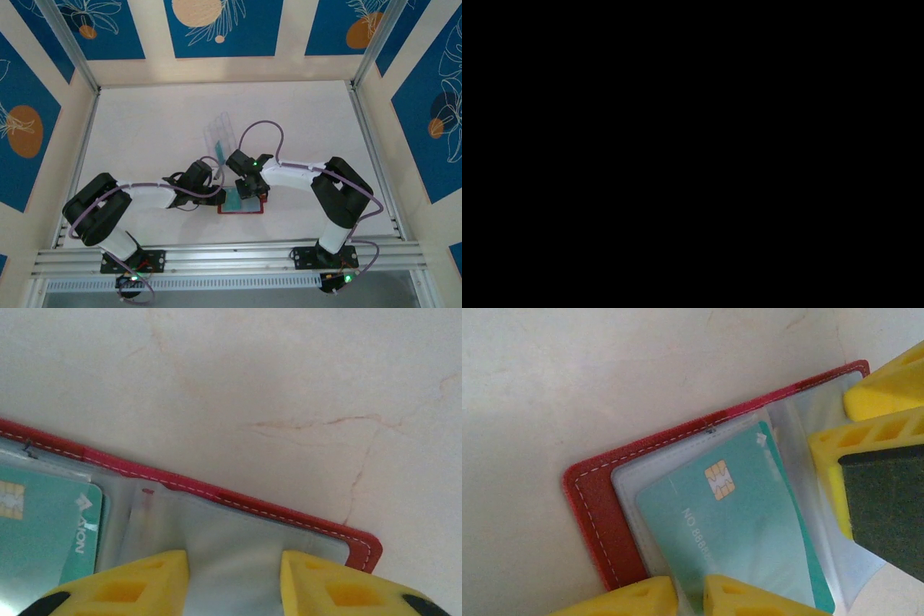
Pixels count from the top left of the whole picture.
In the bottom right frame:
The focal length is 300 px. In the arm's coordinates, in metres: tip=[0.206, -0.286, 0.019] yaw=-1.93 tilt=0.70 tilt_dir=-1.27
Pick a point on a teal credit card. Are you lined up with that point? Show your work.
Teal credit card: pixel (739, 516)
Going straight down, the gripper lands at: (683, 589)
Offset right in the picture ≈ 0.020 m
Offset up in the picture ≈ 0.020 m
Picture right, in the arm's axes = (cos(yaw), sin(yaw)) = (cos(-1.93), sin(-1.93)) = (-0.352, -0.936)
Picture up, in the arm's axes = (-sin(yaw), cos(yaw)) = (0.936, -0.352)
Move = offset right × picture right + offset up × picture up = 0.020 × (-0.352, -0.936) + 0.020 × (0.936, -0.352) = (0.012, -0.026) m
Target = tip + move = (0.206, -0.286) + (0.012, -0.026) = (0.218, -0.312) m
Distance to move = √(0.012² + (-0.026)²) = 0.029 m
Lined up (within 0.02 m)? 0.029 ≥ 0.02, so no
